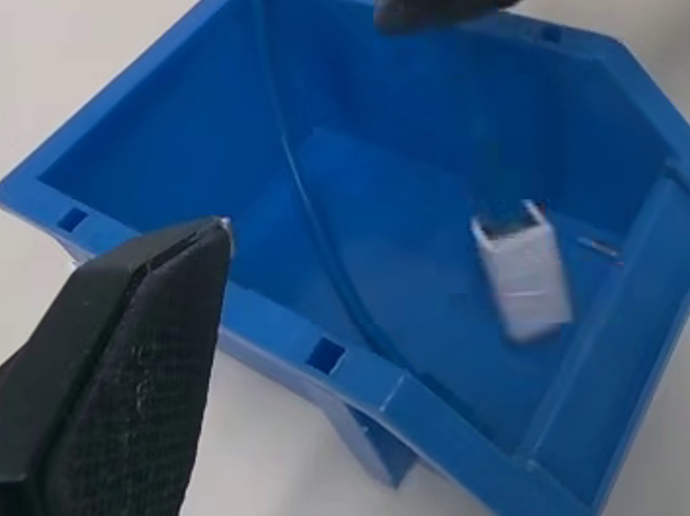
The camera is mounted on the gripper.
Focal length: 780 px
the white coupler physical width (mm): 22
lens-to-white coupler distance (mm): 220
